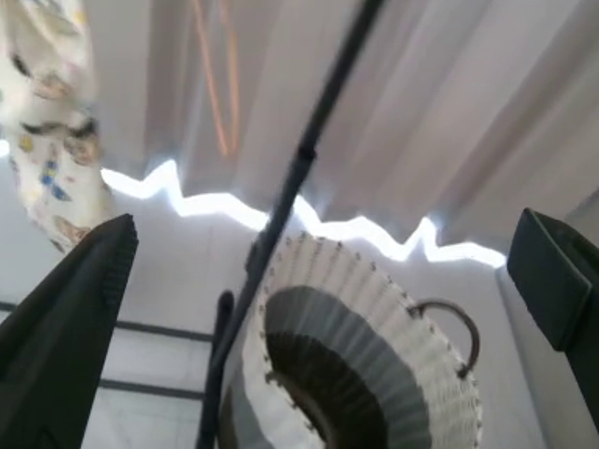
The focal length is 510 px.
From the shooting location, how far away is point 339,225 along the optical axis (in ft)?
4.755

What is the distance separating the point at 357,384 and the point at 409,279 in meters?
0.444

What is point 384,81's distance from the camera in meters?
1.046

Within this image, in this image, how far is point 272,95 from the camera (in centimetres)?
105.8

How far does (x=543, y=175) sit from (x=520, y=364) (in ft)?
1.784

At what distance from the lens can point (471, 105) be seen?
110.1cm

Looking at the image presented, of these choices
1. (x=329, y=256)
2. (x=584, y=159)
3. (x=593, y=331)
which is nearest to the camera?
(x=593, y=331)

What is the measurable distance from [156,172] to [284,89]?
1.614 ft

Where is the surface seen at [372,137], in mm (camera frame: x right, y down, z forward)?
(168, -202, 1188)

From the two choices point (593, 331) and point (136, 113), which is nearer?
point (593, 331)

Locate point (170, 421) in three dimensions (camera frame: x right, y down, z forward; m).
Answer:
(-0.280, 0.430, 1.084)

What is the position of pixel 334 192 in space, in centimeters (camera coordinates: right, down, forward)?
(9.4, -8.6, 136.4)

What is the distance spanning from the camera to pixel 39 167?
22.43 inches

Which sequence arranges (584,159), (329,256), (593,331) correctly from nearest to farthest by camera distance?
(593,331)
(329,256)
(584,159)

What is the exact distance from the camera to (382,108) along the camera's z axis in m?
1.110

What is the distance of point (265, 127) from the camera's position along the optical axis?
113.1 centimetres

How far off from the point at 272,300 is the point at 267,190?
40.9cm

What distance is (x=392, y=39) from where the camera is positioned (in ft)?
3.166

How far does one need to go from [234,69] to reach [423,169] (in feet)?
1.777

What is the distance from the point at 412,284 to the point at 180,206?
2.262 feet

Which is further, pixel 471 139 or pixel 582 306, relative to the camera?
pixel 471 139

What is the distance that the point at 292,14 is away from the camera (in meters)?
0.909
